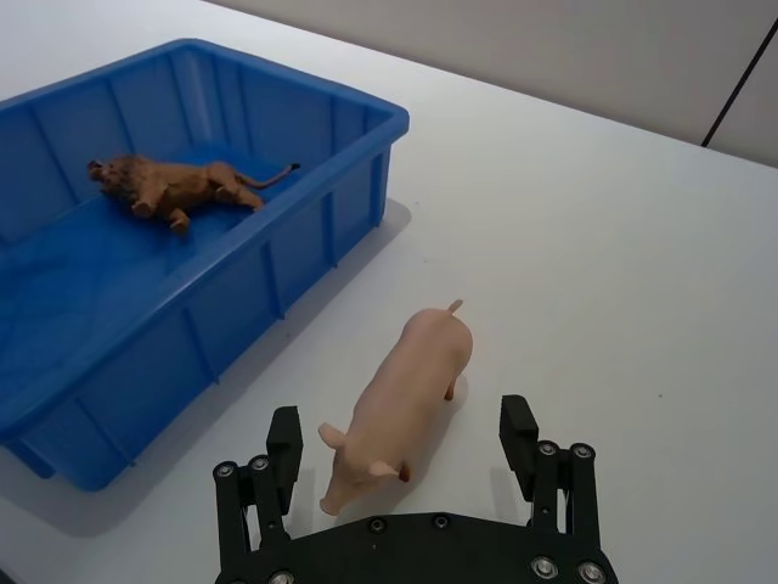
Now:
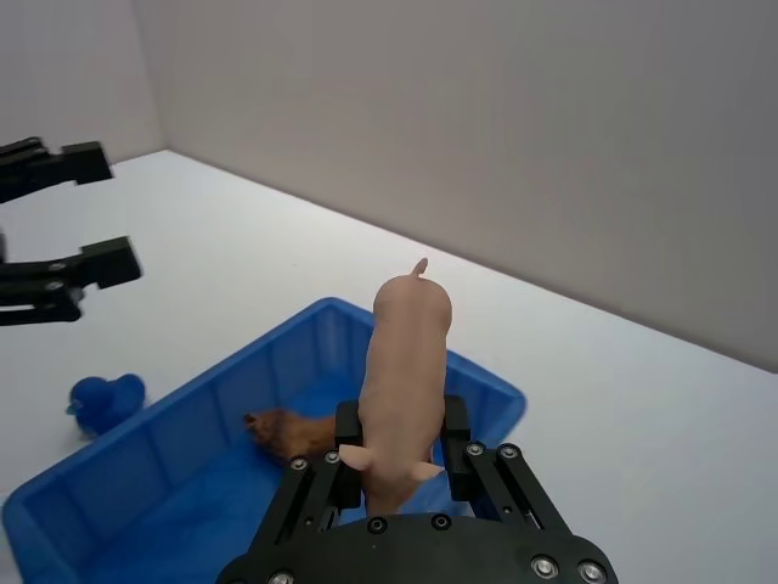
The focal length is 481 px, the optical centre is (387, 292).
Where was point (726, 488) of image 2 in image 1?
[619, 224]
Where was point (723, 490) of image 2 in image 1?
[616, 226]
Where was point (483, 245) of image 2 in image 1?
[387, 27]
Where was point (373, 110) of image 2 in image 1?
out of view
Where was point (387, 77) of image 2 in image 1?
out of view
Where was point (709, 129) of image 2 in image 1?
out of view
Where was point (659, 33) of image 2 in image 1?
out of view
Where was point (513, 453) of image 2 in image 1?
on the gripper
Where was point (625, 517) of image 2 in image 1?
[518, 249]
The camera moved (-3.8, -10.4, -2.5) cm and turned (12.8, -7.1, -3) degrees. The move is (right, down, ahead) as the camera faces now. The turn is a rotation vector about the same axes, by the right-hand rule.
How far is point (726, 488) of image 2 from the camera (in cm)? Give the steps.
Match in image 1: (619, 224)
Lens distortion: small
Corrected for the turn = (619, 224) rotated by (-12.8, 7.1, 3) degrees = (697, 346)
Parallax in y = 346 − 488 = -142 px
Pixels from centre = 346 − 292 = 54 px
Depth = (focal length × move down − pixels from centre × move ahead) ÷ parallax = (481 × (-10.4) − 54 × (-2.5)) ÷ (-142) = (-5002.4 − (-135)) ÷ (-142) = -4867.4 ÷ (-142) = 34.3 cm
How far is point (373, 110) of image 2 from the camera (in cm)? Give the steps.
Match in image 1: out of view, so can't triangulate
Depth ≈ 58.0 cm
